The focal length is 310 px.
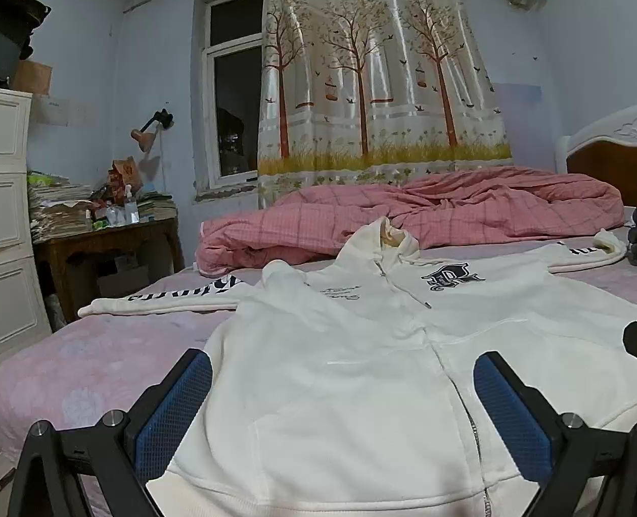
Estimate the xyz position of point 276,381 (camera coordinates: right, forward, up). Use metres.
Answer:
(-0.041, 0.280, -0.118)

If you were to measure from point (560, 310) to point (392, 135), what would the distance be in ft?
4.253

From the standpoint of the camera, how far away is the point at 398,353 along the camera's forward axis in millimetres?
296

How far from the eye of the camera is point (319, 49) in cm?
139.9

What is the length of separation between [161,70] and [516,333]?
223.1cm

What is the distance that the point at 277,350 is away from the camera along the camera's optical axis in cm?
34.2

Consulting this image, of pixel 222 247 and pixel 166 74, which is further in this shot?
pixel 166 74

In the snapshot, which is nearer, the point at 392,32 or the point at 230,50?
the point at 392,32

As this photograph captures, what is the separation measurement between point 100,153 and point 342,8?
5.879 ft

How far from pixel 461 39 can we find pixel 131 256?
2271 millimetres

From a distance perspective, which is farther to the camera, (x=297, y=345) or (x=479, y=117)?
(x=479, y=117)

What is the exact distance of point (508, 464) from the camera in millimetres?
137

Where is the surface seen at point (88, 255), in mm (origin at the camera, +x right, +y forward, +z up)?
(-990, 1068, 17)

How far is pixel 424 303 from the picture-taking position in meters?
0.451

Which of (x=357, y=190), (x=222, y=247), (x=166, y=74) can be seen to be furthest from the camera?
(x=166, y=74)

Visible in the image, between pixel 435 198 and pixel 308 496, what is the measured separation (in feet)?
3.726

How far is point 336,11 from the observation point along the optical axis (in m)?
1.422

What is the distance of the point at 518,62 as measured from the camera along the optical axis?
4.315 ft

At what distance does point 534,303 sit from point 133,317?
27.78 inches

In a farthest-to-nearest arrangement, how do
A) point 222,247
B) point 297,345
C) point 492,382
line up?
point 222,247, point 297,345, point 492,382

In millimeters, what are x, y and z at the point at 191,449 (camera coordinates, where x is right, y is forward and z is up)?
(-101, 194, -146)

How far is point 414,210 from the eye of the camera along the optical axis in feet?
3.435

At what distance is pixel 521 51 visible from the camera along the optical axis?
1.295 m
